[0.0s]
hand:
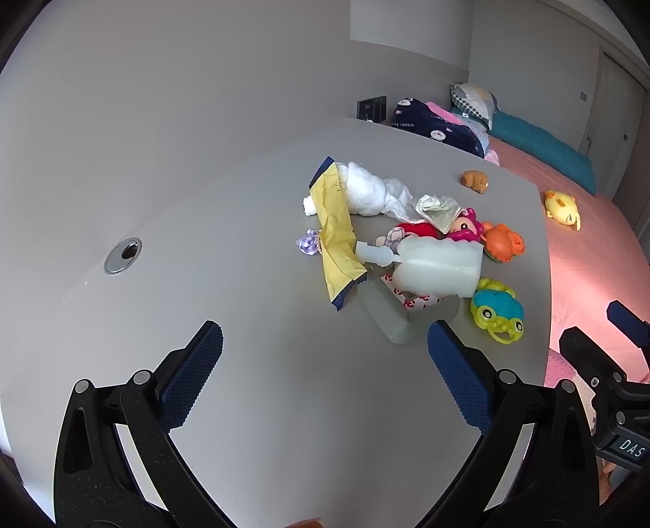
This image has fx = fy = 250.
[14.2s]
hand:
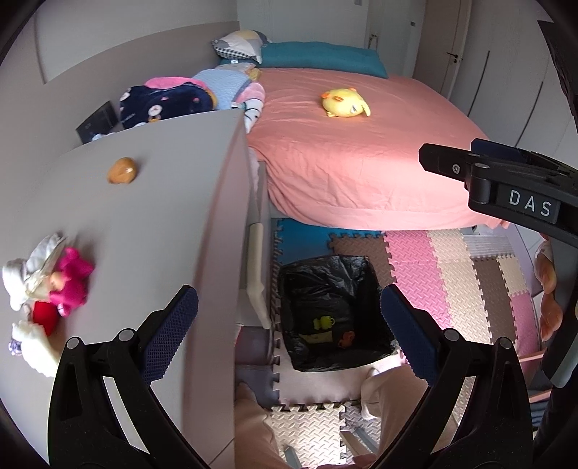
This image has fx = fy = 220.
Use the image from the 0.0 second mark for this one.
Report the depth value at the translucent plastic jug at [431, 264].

roughly 19 cm

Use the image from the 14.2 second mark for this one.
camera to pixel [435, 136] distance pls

roughly 87 cm

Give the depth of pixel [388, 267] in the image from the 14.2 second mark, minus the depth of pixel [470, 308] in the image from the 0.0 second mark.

79 cm

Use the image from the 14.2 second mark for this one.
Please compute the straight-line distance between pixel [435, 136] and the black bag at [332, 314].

roughly 97 cm

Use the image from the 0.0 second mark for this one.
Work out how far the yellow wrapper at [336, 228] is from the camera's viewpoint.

roughly 21 cm

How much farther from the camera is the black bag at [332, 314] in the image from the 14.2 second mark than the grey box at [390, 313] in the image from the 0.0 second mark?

66 cm

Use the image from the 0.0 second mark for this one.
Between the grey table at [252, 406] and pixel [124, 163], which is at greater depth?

pixel [124, 163]

